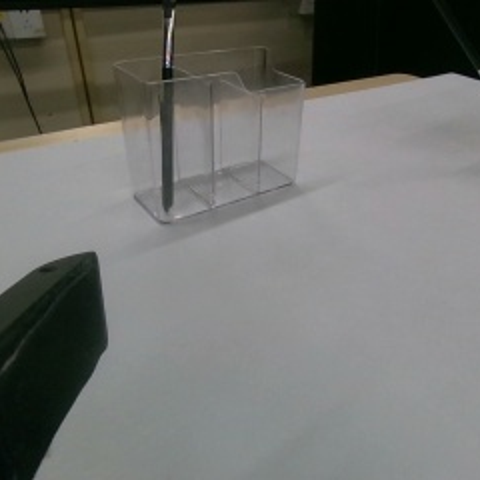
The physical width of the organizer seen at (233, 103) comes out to 13.2 cm.
